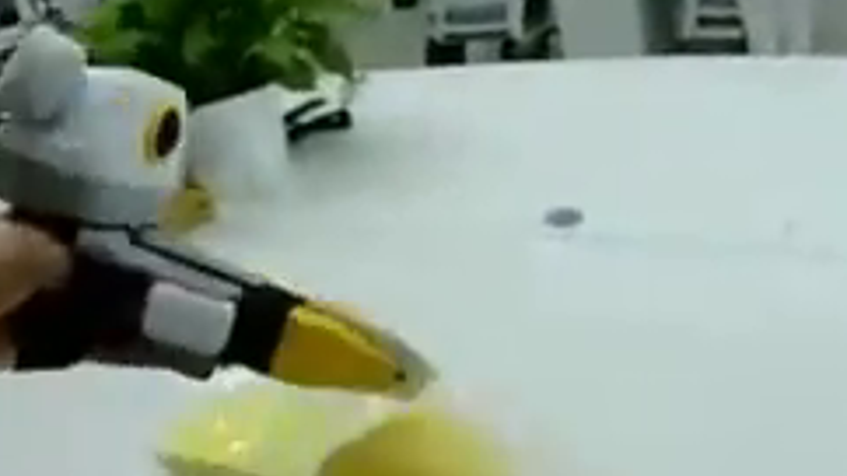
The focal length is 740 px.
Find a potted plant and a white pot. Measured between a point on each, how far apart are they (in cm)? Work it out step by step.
Potted plant: at (232, 26), depth ≈ 83.2 cm
White pot: at (239, 148), depth ≈ 89.0 cm
Offset in the image plane ≈ 13.9 cm
Depth offset = 89.0 − 83.2 = 5.8 cm
Total distance = √(offset in the image plane² + depth offset²) = √(13.9² + 5.8²) = 15.1 cm
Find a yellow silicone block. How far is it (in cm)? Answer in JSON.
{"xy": [239, 456], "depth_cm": 40.5}
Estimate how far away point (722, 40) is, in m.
2.799
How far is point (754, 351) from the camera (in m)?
0.432
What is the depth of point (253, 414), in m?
0.441
